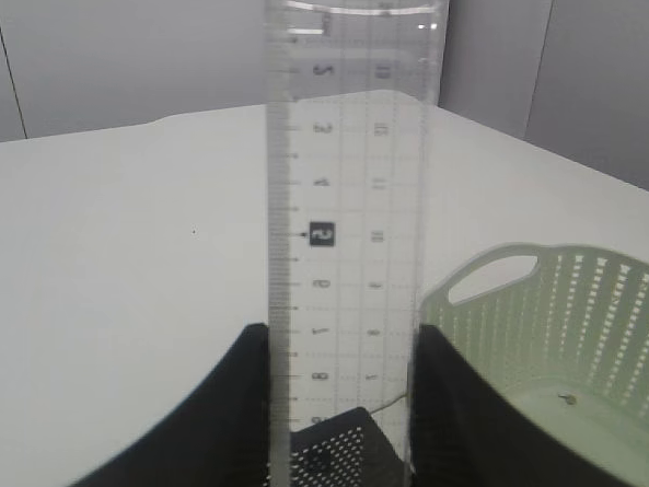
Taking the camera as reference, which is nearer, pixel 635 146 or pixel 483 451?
pixel 483 451

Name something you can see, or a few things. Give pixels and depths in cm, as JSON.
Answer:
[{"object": "ruler", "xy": [351, 197], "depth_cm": 10.4}]

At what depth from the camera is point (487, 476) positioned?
68 mm

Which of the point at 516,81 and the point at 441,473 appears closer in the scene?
the point at 441,473

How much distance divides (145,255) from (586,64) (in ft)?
2.577

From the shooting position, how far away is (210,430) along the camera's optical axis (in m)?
0.080

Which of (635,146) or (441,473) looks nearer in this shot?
(441,473)

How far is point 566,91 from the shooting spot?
0.937 metres

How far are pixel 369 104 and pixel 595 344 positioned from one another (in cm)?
27.8

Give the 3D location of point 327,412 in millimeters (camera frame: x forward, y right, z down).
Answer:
(118, 1, 36)

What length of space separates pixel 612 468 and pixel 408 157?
26.5cm

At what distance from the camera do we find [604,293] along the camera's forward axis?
30.9 cm

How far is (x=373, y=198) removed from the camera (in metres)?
0.104

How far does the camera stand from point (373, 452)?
12.0 centimetres

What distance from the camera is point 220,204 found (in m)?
0.541

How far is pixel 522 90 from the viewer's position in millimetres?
1014

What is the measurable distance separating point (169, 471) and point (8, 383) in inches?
12.57

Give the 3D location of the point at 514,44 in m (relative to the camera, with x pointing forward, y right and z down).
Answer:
(0.988, 0.353, -0.370)
